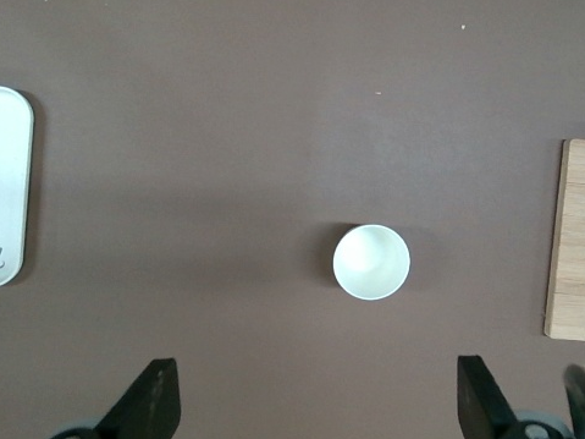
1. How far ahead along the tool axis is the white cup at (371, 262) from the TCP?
Around 0.379 m
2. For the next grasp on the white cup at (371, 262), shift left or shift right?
Right
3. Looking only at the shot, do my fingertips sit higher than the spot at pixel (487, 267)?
No
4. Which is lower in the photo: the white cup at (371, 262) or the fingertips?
The fingertips
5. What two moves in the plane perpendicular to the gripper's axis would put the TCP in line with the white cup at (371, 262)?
Right by 0.042 m, down by 0.067 m
